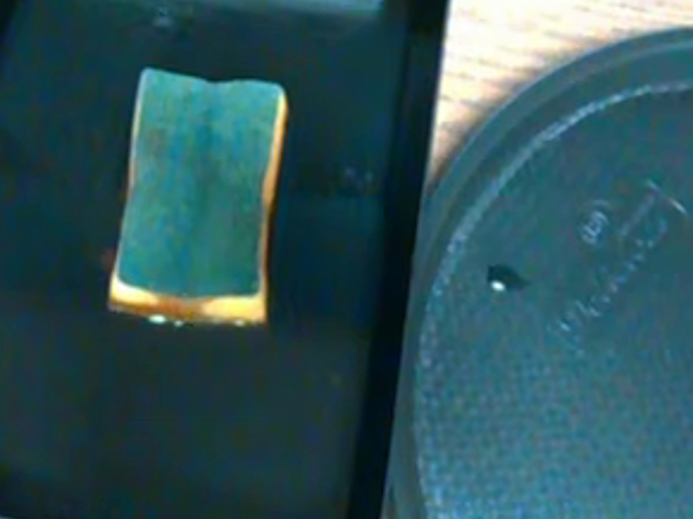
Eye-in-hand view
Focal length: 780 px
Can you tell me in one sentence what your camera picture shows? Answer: It shows a green-topped sponge with orange-yellow sides on a dark rectangular surface, beside a round dark tray-like object.
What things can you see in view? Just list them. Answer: Sponge, black rectangular tray, round dark tray-like object, wood-grain surface
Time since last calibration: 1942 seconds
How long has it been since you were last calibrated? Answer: 1942 seconds
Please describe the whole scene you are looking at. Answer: On the left, a sponge with a green top and orange-yellow sides rests on a black, straight-edged tray-like surface. On the right is part of a round, dark, textured object with raised lettering and a small shiny spot. A bit of light wood-grain surface shows at the top right.
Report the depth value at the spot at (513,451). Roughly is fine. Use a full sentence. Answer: The range from the camera to the spot at (513,451) is 289 mm.
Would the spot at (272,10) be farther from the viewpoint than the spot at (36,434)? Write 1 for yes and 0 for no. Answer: 1
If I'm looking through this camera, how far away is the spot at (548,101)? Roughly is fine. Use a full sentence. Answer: The distance between the lens and the spot at (548,101) is 344 mm.
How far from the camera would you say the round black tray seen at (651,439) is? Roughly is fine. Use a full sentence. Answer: The range from the camera to the round black tray seen at (651,439) is 302 mm.
